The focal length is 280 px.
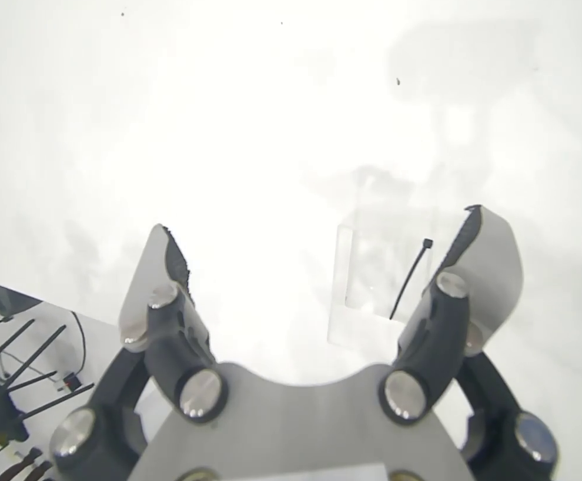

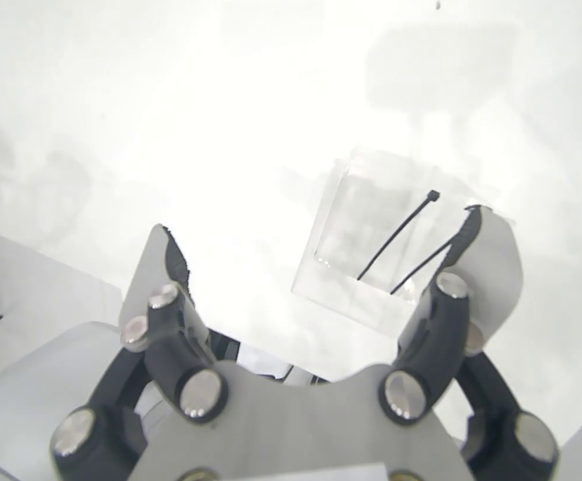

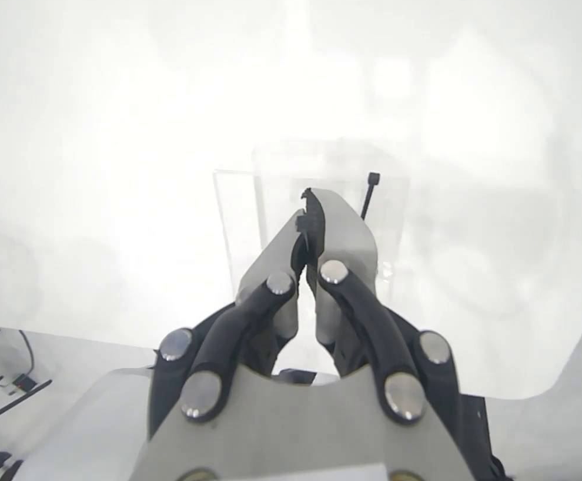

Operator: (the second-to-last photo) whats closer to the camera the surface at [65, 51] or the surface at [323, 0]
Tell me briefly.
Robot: The surface at [323, 0] is closer to the camera.
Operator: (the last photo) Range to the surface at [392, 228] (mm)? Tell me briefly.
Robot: 167 mm from the camera.
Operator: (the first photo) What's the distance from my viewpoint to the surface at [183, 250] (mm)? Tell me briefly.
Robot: I'd estimate 295 mm.
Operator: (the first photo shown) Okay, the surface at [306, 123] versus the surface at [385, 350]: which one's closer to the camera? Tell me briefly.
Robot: The surface at [306, 123] is closer.
